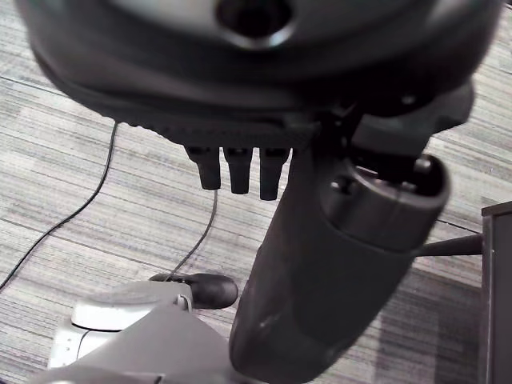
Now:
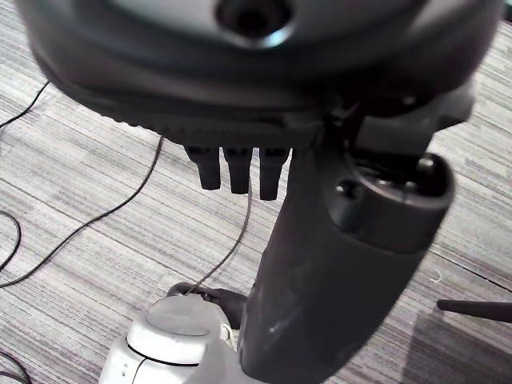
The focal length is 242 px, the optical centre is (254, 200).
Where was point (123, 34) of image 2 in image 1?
on the gripper
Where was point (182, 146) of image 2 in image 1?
on the gripper
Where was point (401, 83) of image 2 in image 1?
on the gripper
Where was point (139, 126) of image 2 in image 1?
on the gripper
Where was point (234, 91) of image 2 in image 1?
on the gripper
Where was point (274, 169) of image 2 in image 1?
on the gripper
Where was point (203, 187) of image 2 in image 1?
on the gripper
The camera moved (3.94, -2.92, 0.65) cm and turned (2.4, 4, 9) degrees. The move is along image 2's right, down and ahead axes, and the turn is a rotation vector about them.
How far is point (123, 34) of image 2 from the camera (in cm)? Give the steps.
In image 1: it moves with the camera, so can't triangulate
Depth ≈ 3.7 cm
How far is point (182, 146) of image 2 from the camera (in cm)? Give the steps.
In image 1: it moves with the camera, so can't triangulate
Depth ≈ 5.4 cm
